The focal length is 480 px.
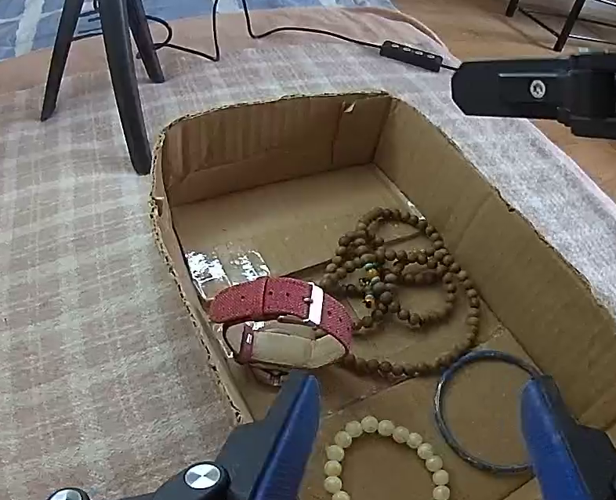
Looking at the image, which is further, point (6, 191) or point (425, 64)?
point (425, 64)

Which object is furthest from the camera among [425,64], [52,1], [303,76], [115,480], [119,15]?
[52,1]

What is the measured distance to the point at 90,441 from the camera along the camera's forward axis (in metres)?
0.206

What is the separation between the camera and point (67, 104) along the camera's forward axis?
390mm

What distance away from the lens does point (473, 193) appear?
276 mm

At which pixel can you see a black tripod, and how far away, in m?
[103, 10], 0.290 m

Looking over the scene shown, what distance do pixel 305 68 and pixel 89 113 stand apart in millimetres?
212

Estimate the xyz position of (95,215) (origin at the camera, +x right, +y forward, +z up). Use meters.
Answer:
(-0.145, 0.304, 0.023)

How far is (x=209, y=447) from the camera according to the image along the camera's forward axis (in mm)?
212

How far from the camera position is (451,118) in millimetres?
425

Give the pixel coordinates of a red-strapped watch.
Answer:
(291,324)

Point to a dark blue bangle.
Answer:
(487,414)

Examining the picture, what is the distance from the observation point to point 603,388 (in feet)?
0.683

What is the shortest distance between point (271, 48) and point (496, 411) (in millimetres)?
416

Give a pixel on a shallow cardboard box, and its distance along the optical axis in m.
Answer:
(581,316), 0.220 m

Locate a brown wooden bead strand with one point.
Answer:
(408,284)

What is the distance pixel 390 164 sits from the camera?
1.106ft

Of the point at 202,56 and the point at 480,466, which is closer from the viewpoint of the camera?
the point at 480,466

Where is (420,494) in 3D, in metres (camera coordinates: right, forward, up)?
(0.047, 0.197, -0.112)

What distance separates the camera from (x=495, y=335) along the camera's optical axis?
263mm

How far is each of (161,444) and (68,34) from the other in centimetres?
31.0

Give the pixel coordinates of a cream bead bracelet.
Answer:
(389,484)

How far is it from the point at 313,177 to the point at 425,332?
0.450 feet
